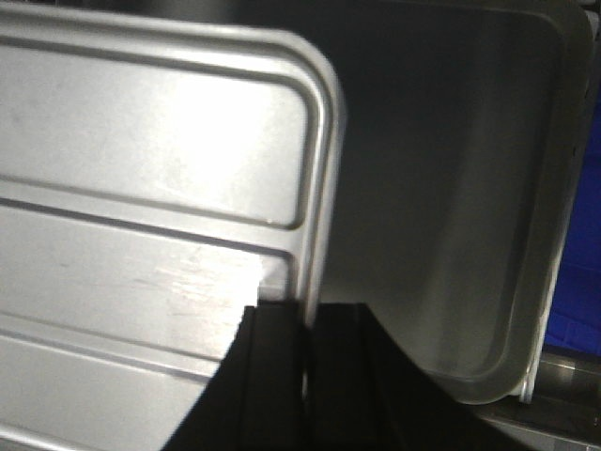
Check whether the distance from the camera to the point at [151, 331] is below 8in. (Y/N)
Y
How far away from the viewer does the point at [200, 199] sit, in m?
The point at [200, 199] sits about 0.121m away.
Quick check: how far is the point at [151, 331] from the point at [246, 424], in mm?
Roughly 69mm in a straight line.
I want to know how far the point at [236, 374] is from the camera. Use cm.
Looks like 8.6cm.
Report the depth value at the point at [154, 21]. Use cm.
The point at [154, 21] sits about 11.5cm away.
